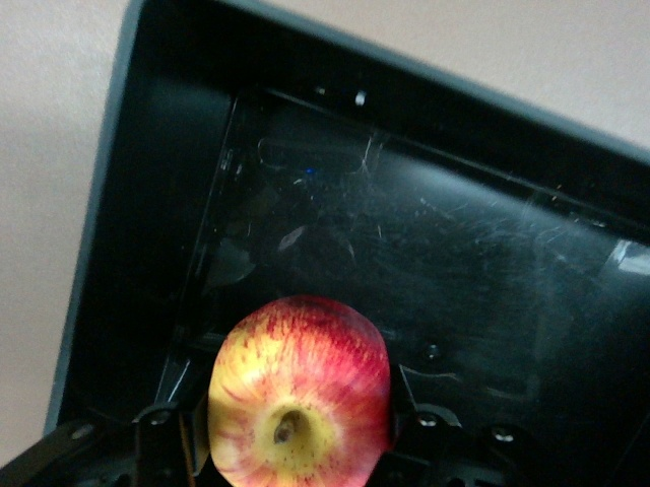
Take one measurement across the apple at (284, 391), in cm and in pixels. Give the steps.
Real size ≈ 5.8 cm
Edges: (209, 391), (389, 391)
Size in pixels = 389 − 209 = 180 px
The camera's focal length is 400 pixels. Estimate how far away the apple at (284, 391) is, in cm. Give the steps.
Distance from the camera = focal length × real size ÷ size in pixels = 400 × 5.8 ÷ 180 = 12.9 cm
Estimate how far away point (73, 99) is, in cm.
20.3
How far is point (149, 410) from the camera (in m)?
0.120
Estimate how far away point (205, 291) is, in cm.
22.4
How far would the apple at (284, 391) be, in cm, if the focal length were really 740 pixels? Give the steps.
Distance from the camera = focal length × real size ÷ size in pixels = 740 × 5.8 ÷ 180 = 23.8 cm
